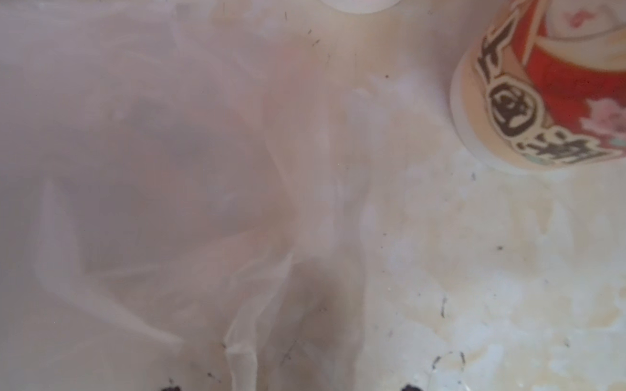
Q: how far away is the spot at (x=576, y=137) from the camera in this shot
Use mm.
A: 104 mm.
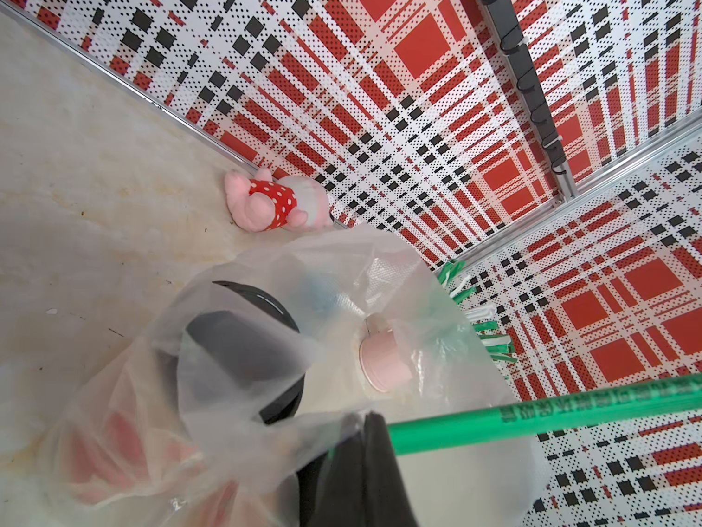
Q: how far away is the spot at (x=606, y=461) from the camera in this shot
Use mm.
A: 608 mm.
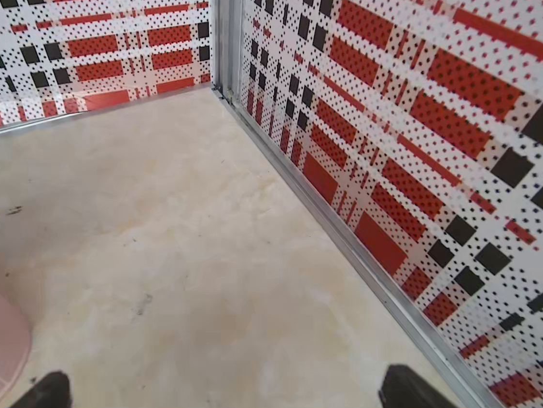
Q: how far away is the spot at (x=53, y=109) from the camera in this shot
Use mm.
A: 467 mm.
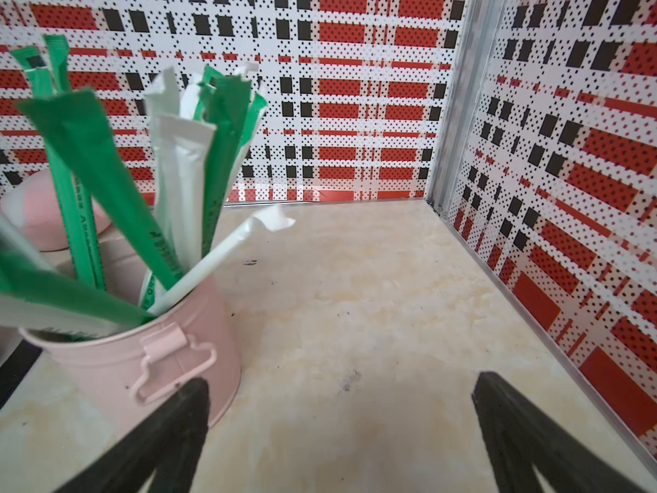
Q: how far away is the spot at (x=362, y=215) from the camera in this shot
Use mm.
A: 464 mm.
